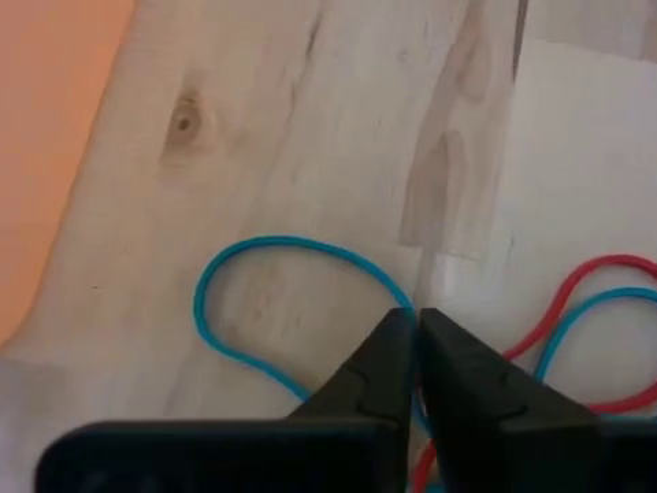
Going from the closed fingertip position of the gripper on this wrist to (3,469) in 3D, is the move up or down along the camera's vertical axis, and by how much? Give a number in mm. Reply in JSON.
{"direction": "down", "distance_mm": 32}

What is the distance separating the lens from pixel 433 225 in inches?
4.32

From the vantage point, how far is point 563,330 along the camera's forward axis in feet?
0.337

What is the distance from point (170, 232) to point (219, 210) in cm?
1.3

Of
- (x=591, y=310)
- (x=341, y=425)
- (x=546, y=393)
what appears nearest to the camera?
(x=341, y=425)

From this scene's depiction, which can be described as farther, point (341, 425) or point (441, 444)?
point (441, 444)

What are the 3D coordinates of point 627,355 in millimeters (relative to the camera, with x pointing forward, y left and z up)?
(101, -74, -27)

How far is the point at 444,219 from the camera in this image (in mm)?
110

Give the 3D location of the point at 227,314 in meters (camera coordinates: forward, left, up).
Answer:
(0.112, 0.024, -0.017)

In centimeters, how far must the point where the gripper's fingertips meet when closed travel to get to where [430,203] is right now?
3.1

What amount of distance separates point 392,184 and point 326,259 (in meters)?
0.025

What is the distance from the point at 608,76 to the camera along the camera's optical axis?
11.1cm

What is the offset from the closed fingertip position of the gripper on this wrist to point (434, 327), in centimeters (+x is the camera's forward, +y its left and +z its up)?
(-1.7, -0.1, 0.3)

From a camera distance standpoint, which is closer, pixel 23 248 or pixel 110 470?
pixel 110 470

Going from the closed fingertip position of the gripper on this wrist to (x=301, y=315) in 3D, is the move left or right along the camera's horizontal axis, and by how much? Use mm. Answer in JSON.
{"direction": "left", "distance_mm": 28}

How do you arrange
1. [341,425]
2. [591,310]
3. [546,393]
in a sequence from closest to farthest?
[341,425] → [546,393] → [591,310]

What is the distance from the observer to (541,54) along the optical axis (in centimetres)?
11.3

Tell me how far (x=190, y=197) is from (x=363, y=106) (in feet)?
0.164

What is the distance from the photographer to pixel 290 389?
0.106 m

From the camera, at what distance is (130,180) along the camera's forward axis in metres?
0.118

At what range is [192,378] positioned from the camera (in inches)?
4.34

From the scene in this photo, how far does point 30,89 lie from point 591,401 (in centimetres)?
16.1

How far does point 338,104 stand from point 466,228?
46mm

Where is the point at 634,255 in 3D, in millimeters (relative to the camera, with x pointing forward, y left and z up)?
(104, -77, -2)

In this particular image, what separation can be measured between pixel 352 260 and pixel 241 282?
0.028 m

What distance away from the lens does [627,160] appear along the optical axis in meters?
0.107

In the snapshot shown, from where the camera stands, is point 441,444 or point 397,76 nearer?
point 441,444
